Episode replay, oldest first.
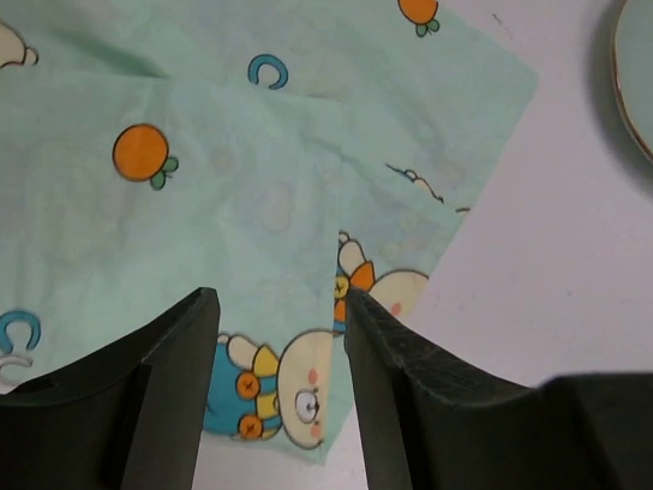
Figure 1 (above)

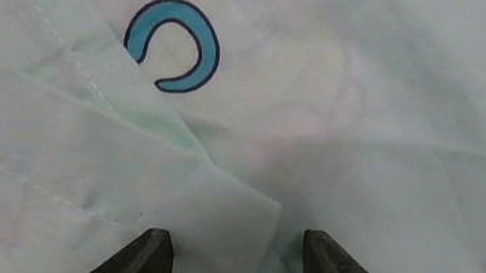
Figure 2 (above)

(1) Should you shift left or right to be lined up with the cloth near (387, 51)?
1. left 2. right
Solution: 2. right
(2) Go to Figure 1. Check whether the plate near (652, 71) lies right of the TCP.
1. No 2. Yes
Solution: 2. Yes
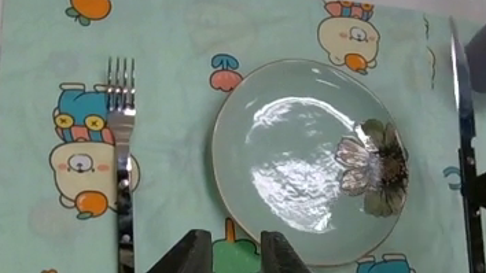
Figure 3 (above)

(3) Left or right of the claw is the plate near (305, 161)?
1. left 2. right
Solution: 2. right
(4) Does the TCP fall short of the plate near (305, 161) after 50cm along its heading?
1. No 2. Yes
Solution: 1. No
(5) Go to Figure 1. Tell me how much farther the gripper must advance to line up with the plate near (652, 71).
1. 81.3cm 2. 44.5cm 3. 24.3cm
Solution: 3. 24.3cm
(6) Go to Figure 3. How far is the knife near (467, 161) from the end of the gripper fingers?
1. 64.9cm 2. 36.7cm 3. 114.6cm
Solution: 2. 36.7cm
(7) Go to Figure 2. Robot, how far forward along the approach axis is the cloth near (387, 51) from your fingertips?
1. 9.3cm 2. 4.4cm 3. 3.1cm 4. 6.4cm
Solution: 3. 3.1cm
